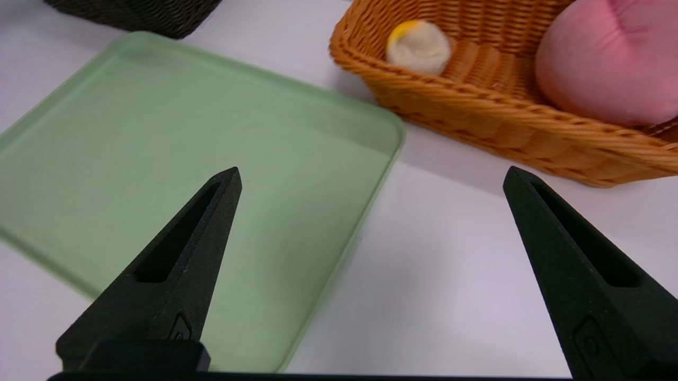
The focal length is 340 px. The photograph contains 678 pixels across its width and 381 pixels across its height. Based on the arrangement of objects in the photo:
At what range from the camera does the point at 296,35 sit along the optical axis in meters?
0.416

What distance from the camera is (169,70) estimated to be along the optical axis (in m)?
0.397

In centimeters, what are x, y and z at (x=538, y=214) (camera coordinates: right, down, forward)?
(5.6, 0.6, 9.7)

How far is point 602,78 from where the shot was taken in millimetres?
256

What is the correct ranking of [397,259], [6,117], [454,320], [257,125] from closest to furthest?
[454,320] < [397,259] < [257,125] < [6,117]

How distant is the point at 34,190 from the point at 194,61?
0.687 ft

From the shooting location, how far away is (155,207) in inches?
12.15

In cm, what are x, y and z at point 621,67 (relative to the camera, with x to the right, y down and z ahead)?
(20.4, -9.1, 24.8)

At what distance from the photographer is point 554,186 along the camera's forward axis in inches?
11.76

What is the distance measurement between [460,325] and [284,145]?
0.218 meters

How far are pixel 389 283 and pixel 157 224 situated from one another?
8.13 inches

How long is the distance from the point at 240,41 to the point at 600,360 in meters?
0.448

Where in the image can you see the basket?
(476, 117)

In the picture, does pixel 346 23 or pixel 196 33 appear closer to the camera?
pixel 346 23

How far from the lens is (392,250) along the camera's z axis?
0.278 meters

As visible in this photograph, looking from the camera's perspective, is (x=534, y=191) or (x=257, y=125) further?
(x=257, y=125)

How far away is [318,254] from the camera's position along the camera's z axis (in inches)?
10.96

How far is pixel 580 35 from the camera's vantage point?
26.0 centimetres
